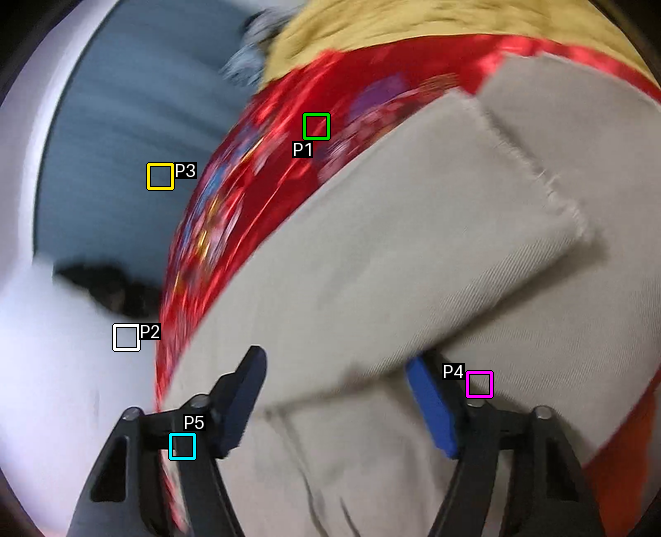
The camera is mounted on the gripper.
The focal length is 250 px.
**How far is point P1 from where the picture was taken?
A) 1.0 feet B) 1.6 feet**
A

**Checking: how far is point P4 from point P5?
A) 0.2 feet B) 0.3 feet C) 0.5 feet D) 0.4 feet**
D

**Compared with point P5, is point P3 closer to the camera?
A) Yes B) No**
B

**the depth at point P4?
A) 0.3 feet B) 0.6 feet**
A

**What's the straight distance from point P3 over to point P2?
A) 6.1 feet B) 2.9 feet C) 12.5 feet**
A

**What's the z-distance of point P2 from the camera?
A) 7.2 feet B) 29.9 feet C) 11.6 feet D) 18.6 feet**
A

